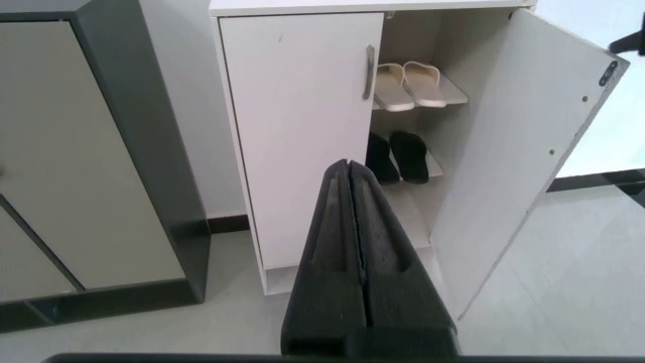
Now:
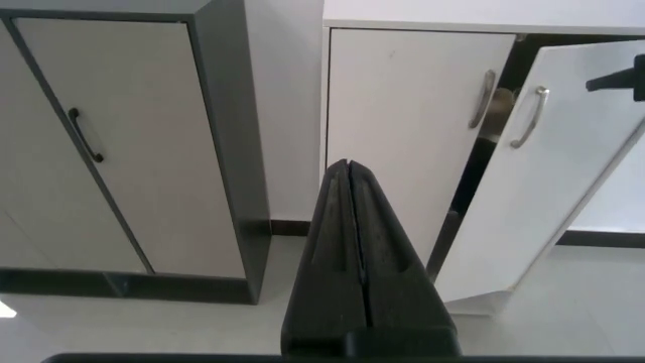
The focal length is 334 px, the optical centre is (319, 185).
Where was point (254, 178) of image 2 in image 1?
[179, 178]
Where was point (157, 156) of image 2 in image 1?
[65, 163]
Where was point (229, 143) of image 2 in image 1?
[141, 142]
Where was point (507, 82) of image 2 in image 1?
[386, 55]
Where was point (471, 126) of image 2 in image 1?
[364, 97]
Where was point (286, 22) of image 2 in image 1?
[187, 19]
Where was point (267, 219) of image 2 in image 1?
[203, 218]
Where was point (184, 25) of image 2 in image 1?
[67, 23]
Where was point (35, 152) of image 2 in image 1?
out of view
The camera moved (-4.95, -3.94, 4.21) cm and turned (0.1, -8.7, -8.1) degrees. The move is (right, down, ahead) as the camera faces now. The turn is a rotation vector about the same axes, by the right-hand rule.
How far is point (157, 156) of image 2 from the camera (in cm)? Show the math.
Same point in image 1: (65, 163)
Lens distortion: small
With the camera's turn undone = (65, 163) rotated by (-0.1, 8.7, 8.1) degrees = (142, 137)
Parallax in y = 137 - 156 = -19 px
Pixels from centre = 137 - 185 = -48 px
Depth = (focal length × move down - pixels from centre × move ahead) / parallax = (334 × (-3.94) - (-48) × 4.21) / (-19) = (-1315.96 - (-202.08)) / (-19) = -1113.88 / (-19) = 58.6 cm
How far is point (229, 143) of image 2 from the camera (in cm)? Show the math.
Same point in image 1: (141, 142)
Lens distortion: small
With the camera's turn undone = (141, 142) rotated by (-0.1, 8.7, 8.1) degrees = (209, 126)
Parallax in x = 209 - 229 = -20 px
Pixels from centre = 209 - 319 = -110 px
Depth = (focal length × move right - pixels from centre × move ahead) / parallax = (334 × (-4.95) - (-110) × 4.21) / (-20) = (-1653.3 - (-463.1)) / (-20) = -1190.2 / (-20) = 59.5 cm
